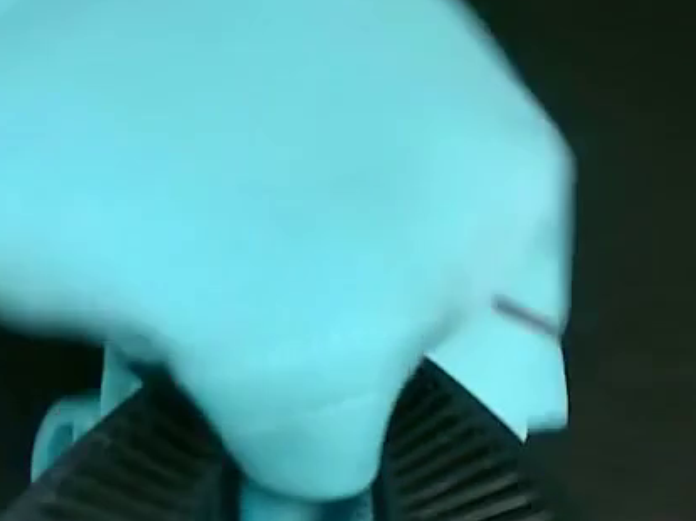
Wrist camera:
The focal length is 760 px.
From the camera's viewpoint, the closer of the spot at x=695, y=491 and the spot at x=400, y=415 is the spot at x=400, y=415.
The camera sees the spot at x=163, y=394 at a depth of 10.8 cm.
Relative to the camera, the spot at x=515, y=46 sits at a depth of 18.4 cm.
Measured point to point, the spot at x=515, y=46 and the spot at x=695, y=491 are 12.0 cm apart.
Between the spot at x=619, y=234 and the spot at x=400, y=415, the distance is 10.7 cm.
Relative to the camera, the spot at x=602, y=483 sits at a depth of 20.0 cm.
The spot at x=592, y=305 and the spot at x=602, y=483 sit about 4.6 cm from each other.
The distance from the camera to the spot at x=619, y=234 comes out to 19.1 cm.
